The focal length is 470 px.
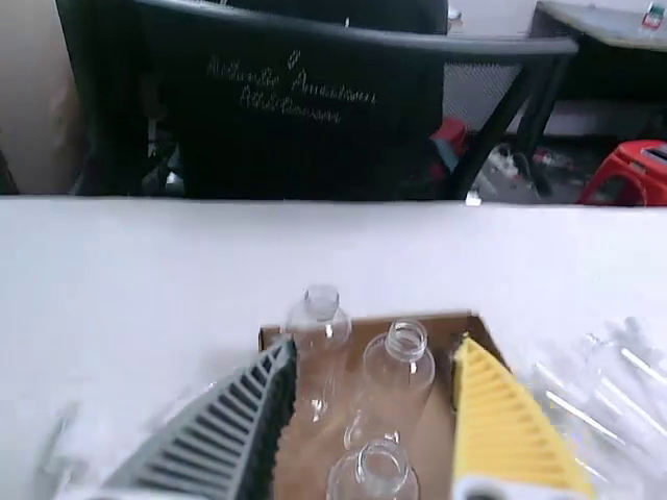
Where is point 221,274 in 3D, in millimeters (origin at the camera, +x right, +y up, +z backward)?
(-99, -20, -416)

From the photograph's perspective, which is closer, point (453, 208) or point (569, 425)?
point (569, 425)

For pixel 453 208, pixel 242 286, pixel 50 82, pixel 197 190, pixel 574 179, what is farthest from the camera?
pixel 574 179

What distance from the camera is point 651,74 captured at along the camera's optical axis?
7.753 feet

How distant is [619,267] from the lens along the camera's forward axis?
19.68 inches

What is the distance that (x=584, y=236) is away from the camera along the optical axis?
1.761 feet

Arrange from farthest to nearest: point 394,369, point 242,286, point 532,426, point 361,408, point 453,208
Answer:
point 453,208
point 242,286
point 361,408
point 394,369
point 532,426

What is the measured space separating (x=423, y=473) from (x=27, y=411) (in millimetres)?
253

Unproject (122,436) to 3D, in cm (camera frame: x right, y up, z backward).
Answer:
(-13.1, -11.5, -29.2)

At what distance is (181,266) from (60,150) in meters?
1.20

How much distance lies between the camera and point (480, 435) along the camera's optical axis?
0.09 meters

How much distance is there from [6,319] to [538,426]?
38.7cm

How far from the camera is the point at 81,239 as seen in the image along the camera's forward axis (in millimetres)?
434

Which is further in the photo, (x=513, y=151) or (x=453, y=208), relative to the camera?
(x=513, y=151)

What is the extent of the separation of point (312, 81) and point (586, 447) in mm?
448

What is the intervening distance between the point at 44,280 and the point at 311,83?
347 millimetres

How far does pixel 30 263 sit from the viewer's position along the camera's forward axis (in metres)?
0.40

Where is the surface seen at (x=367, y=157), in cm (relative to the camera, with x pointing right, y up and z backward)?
(4.7, 13.1, -65.5)

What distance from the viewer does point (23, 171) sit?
1.19m

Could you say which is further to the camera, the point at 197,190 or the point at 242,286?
the point at 197,190

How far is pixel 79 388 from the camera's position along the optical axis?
0.32 m

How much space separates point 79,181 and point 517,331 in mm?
1454

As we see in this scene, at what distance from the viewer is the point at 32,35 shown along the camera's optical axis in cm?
119.2
